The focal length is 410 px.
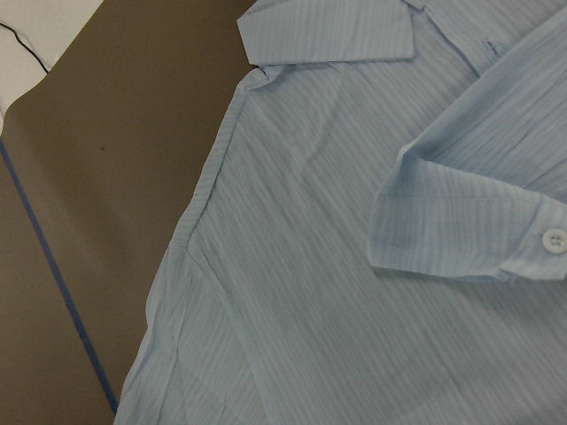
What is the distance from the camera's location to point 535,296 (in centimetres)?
22.9

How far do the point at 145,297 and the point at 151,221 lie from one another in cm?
6.6

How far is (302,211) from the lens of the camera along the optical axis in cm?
29.5

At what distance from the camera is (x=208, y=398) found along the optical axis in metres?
0.32

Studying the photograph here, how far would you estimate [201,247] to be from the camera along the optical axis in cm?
33.1

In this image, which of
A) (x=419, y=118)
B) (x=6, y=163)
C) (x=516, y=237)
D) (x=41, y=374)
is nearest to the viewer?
(x=516, y=237)

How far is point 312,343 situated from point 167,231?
15.3cm

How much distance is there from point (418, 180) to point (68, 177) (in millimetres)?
334

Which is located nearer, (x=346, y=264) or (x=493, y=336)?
(x=493, y=336)

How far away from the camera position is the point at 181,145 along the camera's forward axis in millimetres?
345

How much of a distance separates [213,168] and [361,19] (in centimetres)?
15.4

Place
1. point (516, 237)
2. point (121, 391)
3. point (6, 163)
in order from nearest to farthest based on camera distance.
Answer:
1. point (516, 237)
2. point (121, 391)
3. point (6, 163)

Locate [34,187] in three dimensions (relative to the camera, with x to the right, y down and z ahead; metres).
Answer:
(-0.262, -0.025, 0.427)

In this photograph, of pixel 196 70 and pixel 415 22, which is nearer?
pixel 415 22

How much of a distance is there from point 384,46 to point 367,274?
15.2cm

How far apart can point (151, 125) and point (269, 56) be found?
12.6 cm

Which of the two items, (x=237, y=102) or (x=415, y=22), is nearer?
(x=415, y=22)

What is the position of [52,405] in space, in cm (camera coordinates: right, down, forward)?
(-22.9, 19.3, 40.3)

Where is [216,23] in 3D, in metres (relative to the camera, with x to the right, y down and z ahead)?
(-0.055, -0.153, 0.334)

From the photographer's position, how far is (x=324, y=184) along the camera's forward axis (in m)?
0.29

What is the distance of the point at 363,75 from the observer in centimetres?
27.8

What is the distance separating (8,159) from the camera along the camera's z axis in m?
0.45

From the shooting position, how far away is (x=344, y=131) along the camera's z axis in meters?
0.28
